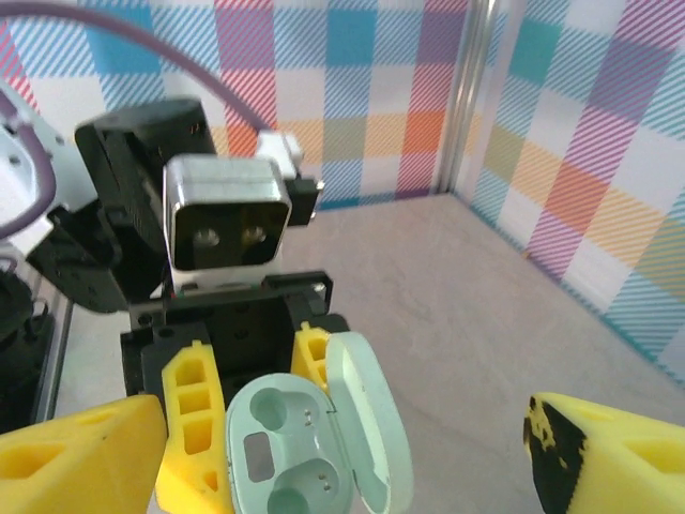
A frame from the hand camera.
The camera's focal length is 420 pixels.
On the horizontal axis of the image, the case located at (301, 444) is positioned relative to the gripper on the left.
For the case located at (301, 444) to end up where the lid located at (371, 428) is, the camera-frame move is 0.02 m to the right, 0.01 m up and 0.02 m back.
